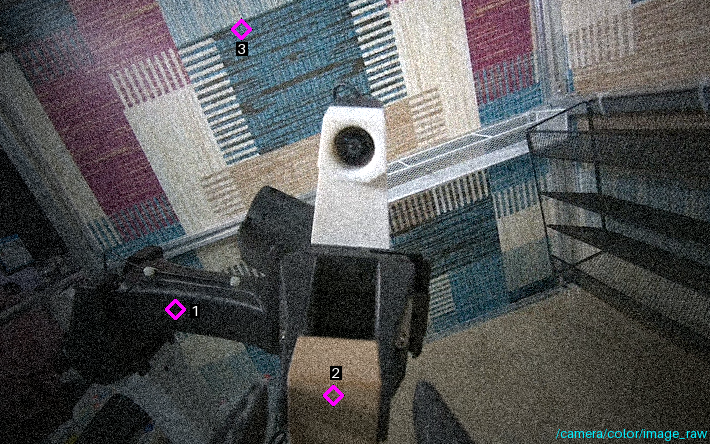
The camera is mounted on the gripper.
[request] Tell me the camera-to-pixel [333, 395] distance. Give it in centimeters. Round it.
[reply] 9
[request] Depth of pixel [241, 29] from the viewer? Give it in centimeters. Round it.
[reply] 54
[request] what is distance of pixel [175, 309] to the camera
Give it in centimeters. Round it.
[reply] 28
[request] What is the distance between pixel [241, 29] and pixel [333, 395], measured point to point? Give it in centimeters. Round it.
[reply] 62
